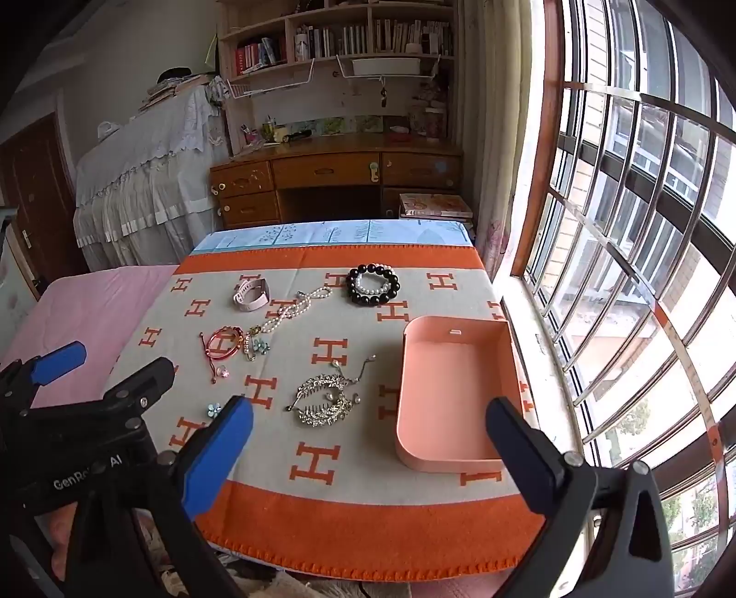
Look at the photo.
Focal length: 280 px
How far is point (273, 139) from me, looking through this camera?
around 130 cm

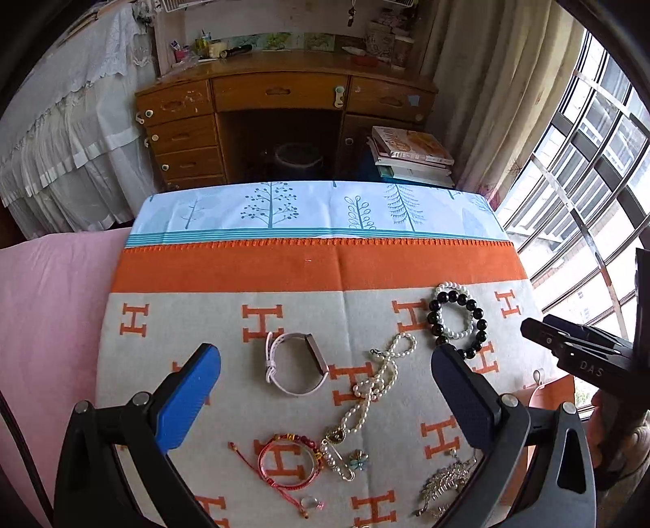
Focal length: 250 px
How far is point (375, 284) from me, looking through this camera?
around 30 cm

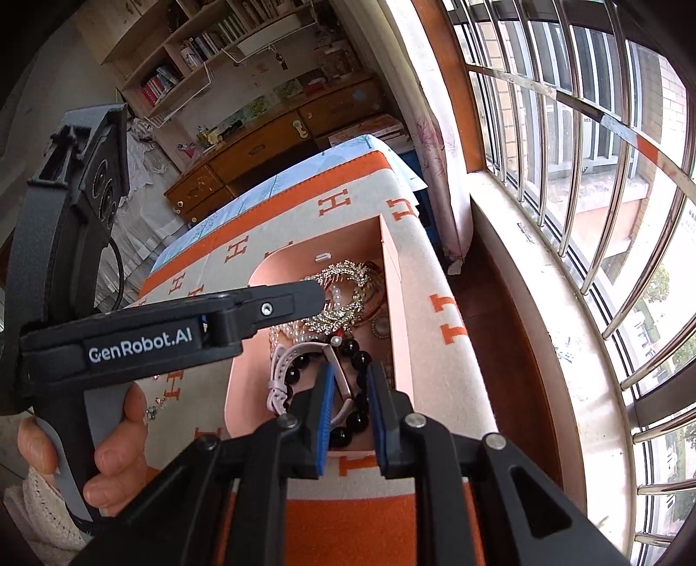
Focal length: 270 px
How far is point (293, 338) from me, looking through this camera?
around 23 cm

